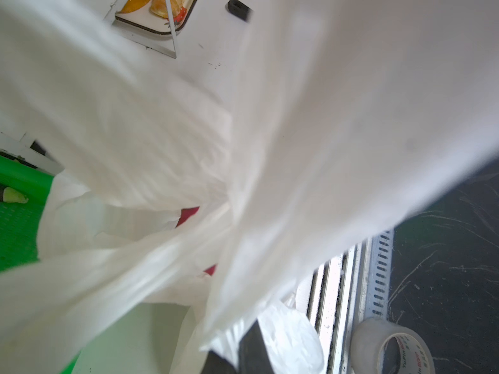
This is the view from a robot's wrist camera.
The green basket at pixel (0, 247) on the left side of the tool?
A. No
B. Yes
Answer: B.
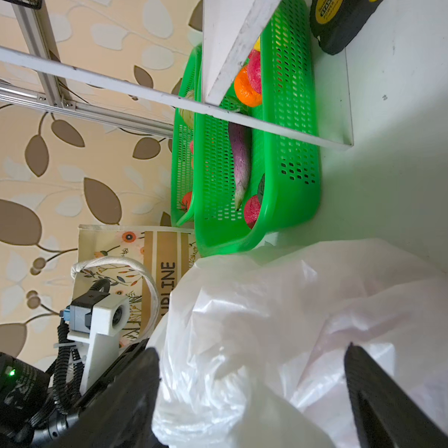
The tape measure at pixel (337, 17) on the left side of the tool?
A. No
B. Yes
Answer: A.
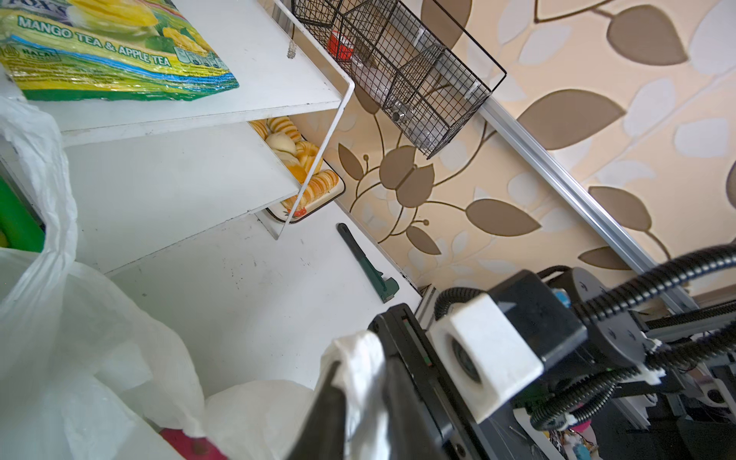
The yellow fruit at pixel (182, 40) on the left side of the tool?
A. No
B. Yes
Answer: B.
